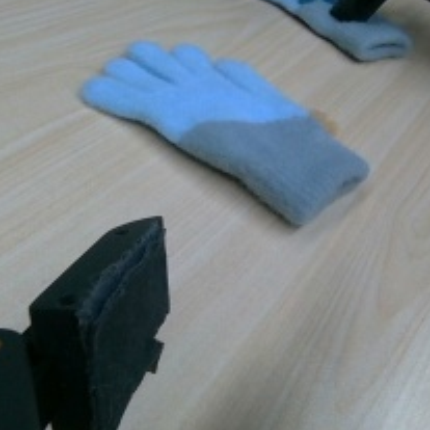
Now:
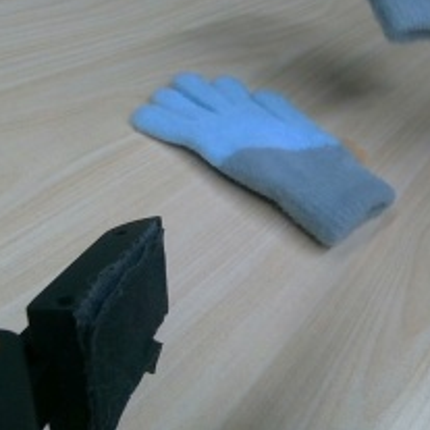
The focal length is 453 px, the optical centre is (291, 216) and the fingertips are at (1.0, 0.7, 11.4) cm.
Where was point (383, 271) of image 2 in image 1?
[356, 250]
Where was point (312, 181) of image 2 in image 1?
[279, 156]
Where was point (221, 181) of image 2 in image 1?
[180, 158]
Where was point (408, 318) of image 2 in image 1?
[383, 300]
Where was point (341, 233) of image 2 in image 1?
[311, 211]
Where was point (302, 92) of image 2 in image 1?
[270, 60]
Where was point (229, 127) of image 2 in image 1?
[189, 99]
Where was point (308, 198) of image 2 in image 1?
[274, 174]
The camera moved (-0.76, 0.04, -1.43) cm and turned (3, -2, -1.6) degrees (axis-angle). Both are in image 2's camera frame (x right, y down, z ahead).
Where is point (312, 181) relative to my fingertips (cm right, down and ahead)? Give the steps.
In image 1: (279, 156)
Lens distortion: small
With the camera's turn undone = (279, 156) rotated by (-3, 2, 1.6) degrees = (296, 180)
Shift in x = 296 − 312 = -16 px
Pixels from centre = 296 − 291 = 5 px
Depth = (focal length × move right − pixels from centre × move ahead) / shift = (453 × (-0.76) − 5 × (-1.43)) / (-16) = (-344.28 − (-7.15)) / (-16) = -337.13 / (-16) = 21.1 cm
Right of the camera = (x − centre x) × depth / focal length = (312 − 291) × 21.1 / 453 = 1.0 cm
Down from the camera = (y − centre y) × depth / focal length = (181 − 216) × 21.1 / 453 = -1.6 cm
From the fingertips = (right, down, depth) − fingertips = (1.0, -1.6, 21.1) − (1.0, 0.7, 11.4) = (0.0, -2.3, 9.7) cm
If I closed now, would that point be between the fingertips? no
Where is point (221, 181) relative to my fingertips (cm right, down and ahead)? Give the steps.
In image 1: (180, 158)
Lens distortion: small
With the camera's turn undone = (180, 158) rotated by (-3, 2, 1.6) degrees = (198, 180)
Shift in x = 198 − 221 = -23 px
Pixels from centre = 198 − 291 = -93 px
Depth = (focal length × move right − pixels from centre × move ahead) / shift = (453 × (-0.76) − (-93) × (-1.43)) / (-23) = (-344.28 − 132.99) / (-23) = -477.27 / (-23) = 20.8 cm
Right of the camera = (x − centre x) × depth / focal length = (221 − 291) × 20.8 / 453 = -3.2 cm
Down from the camera = (y − centre y) × depth / focal length = (181 − 216) × 20.8 / 453 = -1.6 cm
From the fingertips = (right, down, depth) − fingertips = (-3.2, -1.6, 20.8) − (1.0, 0.7, 11.4) = (-4.2, -2.3, 9.4) cm
If I closed now, would that point be between the fingertips? no
